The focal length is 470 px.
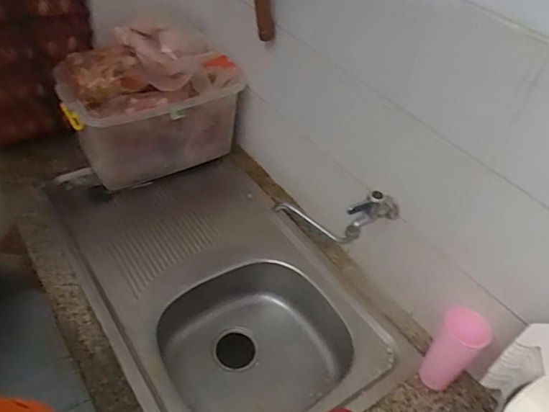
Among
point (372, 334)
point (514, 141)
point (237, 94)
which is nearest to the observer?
point (514, 141)

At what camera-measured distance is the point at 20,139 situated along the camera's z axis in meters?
1.34

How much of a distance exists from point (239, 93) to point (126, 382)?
0.75 m

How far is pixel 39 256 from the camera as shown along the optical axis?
1.04m

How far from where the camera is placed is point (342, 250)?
1109mm

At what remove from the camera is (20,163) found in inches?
53.11

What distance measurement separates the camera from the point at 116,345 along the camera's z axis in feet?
2.91

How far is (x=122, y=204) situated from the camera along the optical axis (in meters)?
1.21

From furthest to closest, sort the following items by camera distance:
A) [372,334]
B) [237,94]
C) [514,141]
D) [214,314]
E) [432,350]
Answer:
[237,94], [214,314], [372,334], [432,350], [514,141]

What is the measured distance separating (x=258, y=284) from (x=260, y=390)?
23.7 cm

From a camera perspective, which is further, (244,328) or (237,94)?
(237,94)

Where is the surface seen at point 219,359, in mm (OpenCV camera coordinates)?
(-125, 345, 1072)

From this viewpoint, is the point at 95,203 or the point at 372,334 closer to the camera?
the point at 372,334

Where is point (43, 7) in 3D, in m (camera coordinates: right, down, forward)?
(-0.550, -0.472, 1.130)

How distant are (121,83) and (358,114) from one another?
1.958ft

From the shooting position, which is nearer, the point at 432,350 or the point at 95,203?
the point at 432,350

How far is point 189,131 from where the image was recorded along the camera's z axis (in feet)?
3.98

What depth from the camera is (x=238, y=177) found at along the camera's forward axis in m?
1.33

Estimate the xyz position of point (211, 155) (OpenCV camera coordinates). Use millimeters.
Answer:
(-173, -138, 1314)

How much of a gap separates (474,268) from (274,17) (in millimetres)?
669

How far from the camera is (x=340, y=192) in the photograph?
1.33m

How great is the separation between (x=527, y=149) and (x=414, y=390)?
0.48 meters

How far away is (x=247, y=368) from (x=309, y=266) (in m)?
0.27
